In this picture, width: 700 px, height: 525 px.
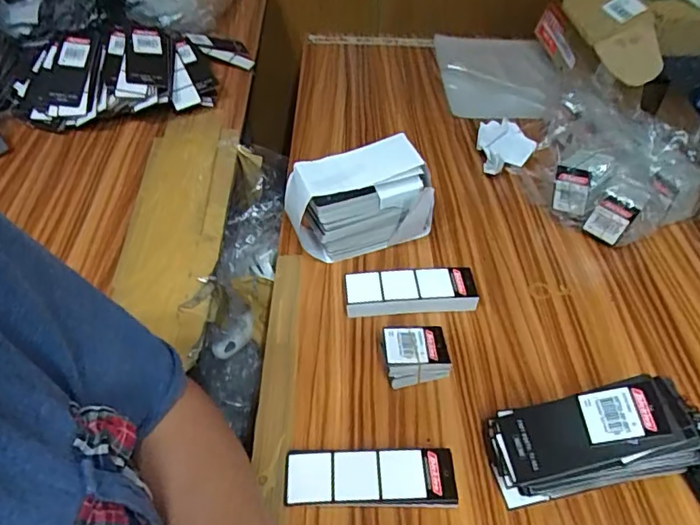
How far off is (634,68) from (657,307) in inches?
11.46

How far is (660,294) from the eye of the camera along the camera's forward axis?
0.499 m

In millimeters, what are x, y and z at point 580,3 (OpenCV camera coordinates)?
(314, -353, 719)

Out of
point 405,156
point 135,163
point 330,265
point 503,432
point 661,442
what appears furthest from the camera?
point 135,163

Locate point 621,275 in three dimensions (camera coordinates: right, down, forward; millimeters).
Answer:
(274, 13, 528)

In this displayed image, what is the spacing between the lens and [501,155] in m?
0.631

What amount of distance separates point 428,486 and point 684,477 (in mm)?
190

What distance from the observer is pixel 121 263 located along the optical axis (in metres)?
0.528

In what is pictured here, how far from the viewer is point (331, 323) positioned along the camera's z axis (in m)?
0.475

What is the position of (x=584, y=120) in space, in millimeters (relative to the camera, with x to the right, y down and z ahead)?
(266, -160, 595)

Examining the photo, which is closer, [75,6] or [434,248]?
[434,248]

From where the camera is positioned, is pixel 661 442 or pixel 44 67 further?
pixel 44 67

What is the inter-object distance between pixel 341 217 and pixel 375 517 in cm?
25.6

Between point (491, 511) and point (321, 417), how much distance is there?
142 mm

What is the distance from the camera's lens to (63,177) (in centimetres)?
63.9

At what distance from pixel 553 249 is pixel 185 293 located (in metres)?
0.377

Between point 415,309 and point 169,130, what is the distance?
0.423m

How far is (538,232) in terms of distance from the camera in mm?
559

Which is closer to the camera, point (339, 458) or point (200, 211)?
point (339, 458)

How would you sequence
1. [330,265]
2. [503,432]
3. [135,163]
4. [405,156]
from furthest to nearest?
[135,163] > [330,265] > [405,156] > [503,432]

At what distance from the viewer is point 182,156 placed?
662 millimetres

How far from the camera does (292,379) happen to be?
444 millimetres

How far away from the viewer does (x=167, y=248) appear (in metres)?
0.535
